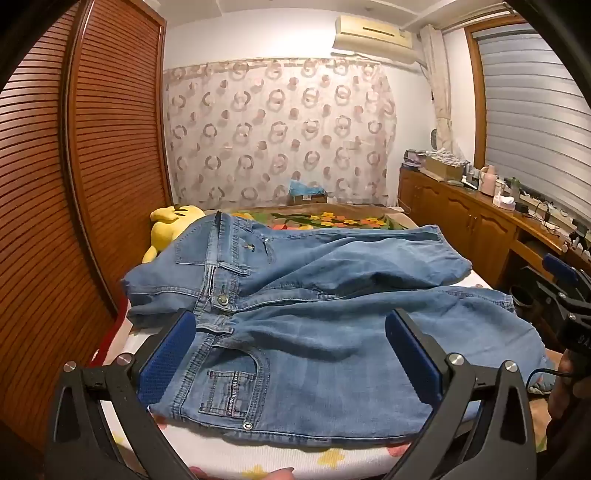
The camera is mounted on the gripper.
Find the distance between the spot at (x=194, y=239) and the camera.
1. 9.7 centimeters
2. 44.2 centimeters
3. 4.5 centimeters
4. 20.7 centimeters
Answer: 2. 44.2 centimeters
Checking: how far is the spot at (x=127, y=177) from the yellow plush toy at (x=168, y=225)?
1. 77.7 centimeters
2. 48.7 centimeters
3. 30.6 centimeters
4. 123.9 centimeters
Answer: 3. 30.6 centimeters
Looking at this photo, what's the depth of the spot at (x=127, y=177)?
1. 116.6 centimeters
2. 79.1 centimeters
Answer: 2. 79.1 centimeters
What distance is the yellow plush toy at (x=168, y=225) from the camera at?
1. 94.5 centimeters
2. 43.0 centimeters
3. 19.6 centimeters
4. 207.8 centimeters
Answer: 1. 94.5 centimeters
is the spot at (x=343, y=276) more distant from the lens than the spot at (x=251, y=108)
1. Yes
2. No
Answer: 2. No
